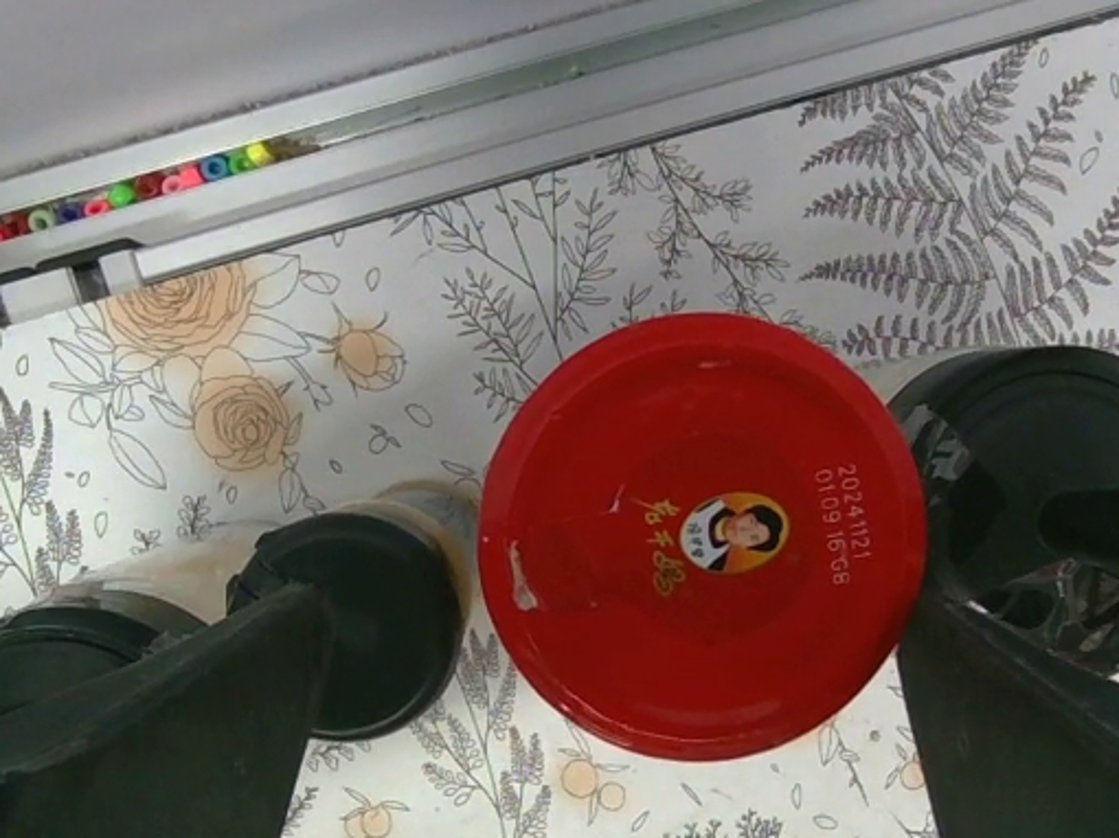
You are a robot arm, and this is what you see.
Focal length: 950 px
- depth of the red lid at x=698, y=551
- 13.5 cm
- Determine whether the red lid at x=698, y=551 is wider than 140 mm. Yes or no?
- No
